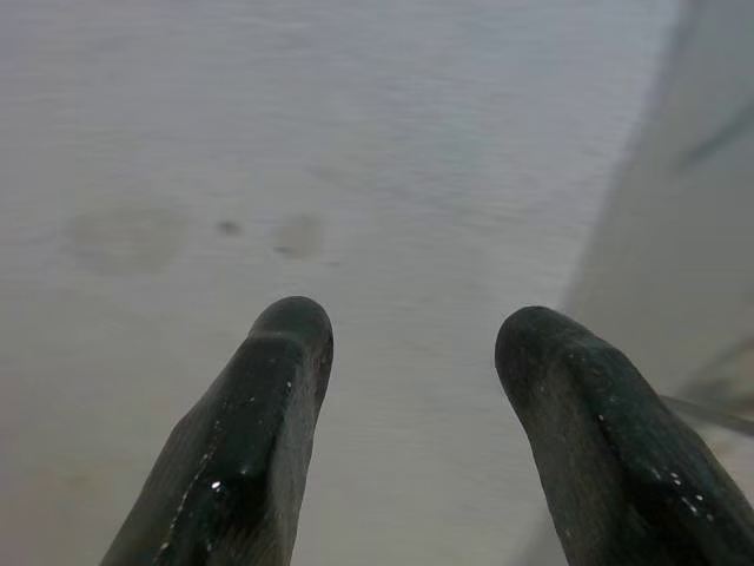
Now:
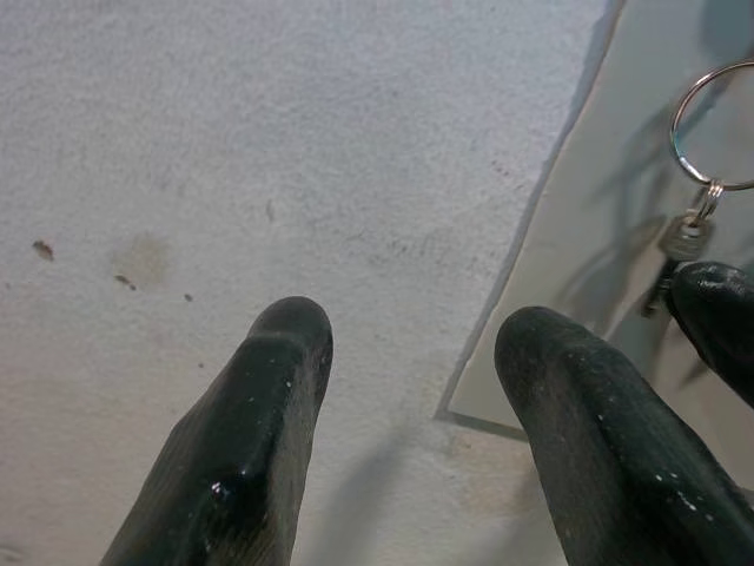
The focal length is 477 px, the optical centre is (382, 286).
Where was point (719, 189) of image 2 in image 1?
out of view
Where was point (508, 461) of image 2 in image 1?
hidden
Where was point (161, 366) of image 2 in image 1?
hidden
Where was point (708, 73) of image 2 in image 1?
out of view
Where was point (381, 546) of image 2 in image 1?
[493, 499]
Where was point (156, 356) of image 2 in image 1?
hidden
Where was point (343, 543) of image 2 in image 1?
[458, 494]
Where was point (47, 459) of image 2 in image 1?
hidden
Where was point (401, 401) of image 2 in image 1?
hidden
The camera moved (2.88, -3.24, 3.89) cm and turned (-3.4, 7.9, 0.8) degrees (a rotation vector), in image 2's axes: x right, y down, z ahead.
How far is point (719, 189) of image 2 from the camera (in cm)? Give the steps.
In image 1: out of view, so can't triangulate
Depth ≈ 17.1 cm
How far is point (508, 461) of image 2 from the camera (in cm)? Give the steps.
In image 1: hidden, so can't triangulate
Depth ≈ 23.4 cm
